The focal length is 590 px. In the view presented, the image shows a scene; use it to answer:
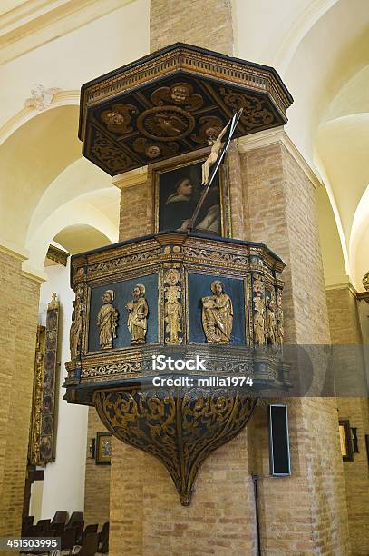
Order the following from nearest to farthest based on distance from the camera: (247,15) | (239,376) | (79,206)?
(239,376)
(247,15)
(79,206)

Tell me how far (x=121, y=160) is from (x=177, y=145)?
0.64 m

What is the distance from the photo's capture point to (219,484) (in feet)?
15.9

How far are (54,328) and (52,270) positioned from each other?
151cm

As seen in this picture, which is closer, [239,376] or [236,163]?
[239,376]

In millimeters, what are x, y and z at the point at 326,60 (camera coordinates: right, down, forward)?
(1603, -2446, 6594)

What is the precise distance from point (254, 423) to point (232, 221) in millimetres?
1912

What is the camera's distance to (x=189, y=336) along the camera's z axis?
4.32 meters

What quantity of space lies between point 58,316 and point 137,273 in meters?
9.59

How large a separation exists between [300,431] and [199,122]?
2.99 m

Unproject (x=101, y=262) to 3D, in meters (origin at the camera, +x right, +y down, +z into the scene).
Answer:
(-0.69, -0.13, 4.84)

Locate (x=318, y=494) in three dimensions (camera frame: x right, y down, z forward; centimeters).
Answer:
(113, 182, 492)

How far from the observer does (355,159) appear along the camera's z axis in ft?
32.1

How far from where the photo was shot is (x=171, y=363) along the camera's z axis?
4.14m

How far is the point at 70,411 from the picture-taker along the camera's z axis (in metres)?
13.1

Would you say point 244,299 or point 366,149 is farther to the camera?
point 366,149

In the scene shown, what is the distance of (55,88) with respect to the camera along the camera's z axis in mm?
7730

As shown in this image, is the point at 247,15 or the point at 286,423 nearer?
the point at 286,423

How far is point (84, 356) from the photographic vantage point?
462cm

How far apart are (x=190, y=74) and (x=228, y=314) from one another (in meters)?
2.05

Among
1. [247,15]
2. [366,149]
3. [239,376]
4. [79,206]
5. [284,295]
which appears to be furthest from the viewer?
[79,206]

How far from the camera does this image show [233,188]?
18.9 feet

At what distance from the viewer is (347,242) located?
1044 centimetres
